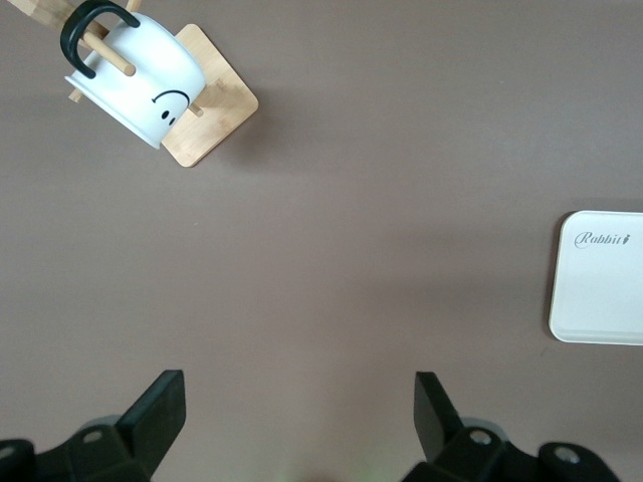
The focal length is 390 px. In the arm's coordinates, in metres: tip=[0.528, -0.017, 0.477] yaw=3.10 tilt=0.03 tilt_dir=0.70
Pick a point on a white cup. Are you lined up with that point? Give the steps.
White cup: at (148, 100)
Where the gripper would land: (326, 250)
Offset right in the image ≈ -0.147 m
Offset up in the image ≈ 0.171 m
Image right, in the arm's axes = (cos(yaw), sin(yaw)) = (cos(3.10), sin(3.10)) = (-0.999, 0.042)
Image up, in the arm's axes = (-sin(yaw), cos(yaw)) = (-0.042, -0.999)
Move = offset right × image right + offset up × image up = -0.147 × (-0.999, 0.042) + 0.171 × (-0.042, -0.999) = (0.140, -0.177) m
Target = tip + move = (0.528, -0.017) + (0.140, -0.177) = (0.668, -0.194) m
Distance to move = √(0.140² + (-0.177)²) = 0.226 m
Lined up (within 0.02 m)? 0.226 ≥ 0.02, so no
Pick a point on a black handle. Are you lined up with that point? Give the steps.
Black handle: at (67, 37)
Where the gripper would land: (326, 250)
Offset right in the image ≈ -0.188 m
Offset up in the image ≈ 0.209 m
Image right, in the arm's axes = (cos(yaw), sin(yaw)) = (cos(3.10), sin(3.10)) = (-0.999, 0.042)
Image up, in the arm's axes = (-sin(yaw), cos(yaw)) = (-0.042, -0.999)
Move = offset right × image right + offset up × image up = -0.188 × (-0.999, 0.042) + 0.209 × (-0.042, -0.999) = (0.179, -0.217) m
Target = tip + move = (0.528, -0.017) + (0.179, -0.217) = (0.707, -0.234) m
Distance to move = √(0.179² + (-0.217)²) = 0.281 m
Lined up (within 0.02 m)? 0.281 ≥ 0.02, so no
